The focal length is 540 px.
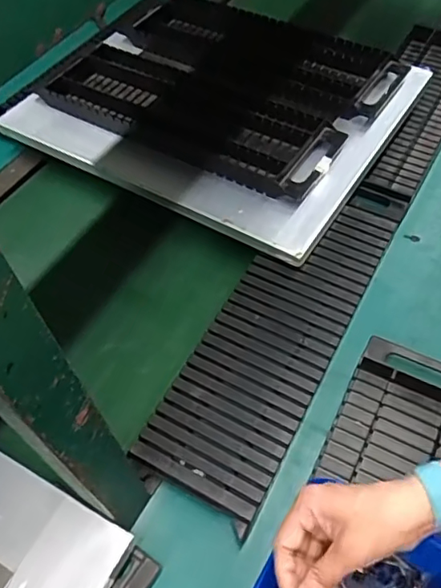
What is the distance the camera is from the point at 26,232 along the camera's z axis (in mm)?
775

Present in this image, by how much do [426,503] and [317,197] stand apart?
1.323 feet

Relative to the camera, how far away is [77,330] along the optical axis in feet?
2.194

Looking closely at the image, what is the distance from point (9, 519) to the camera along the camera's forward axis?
0.493 meters

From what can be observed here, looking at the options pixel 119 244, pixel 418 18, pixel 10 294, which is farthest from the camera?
pixel 418 18

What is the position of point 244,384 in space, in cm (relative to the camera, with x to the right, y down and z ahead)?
(2.6, 9.4, 57.0)

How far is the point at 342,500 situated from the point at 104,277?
437mm

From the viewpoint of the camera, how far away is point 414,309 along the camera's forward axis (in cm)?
65.0

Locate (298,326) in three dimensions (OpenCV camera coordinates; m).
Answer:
(0.088, 0.035, 0.604)

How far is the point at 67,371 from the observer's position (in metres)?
0.313

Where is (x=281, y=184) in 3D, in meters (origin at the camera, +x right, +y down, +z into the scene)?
(0.078, -0.137, 0.677)

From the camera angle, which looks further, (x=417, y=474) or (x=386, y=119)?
(x=386, y=119)

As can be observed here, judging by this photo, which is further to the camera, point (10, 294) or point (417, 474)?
point (417, 474)

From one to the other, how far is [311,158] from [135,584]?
52.1 cm

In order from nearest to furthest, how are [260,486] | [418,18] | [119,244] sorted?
[260,486]
[119,244]
[418,18]

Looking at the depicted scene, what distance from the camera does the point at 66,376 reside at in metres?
0.314

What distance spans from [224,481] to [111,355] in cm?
22.0

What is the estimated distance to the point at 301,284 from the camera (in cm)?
63.8

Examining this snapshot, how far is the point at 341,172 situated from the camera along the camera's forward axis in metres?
0.703

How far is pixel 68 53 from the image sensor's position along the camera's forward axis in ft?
2.865

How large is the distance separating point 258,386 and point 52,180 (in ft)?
1.430

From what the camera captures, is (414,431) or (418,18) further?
(418,18)

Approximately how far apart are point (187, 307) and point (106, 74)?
1.355 ft
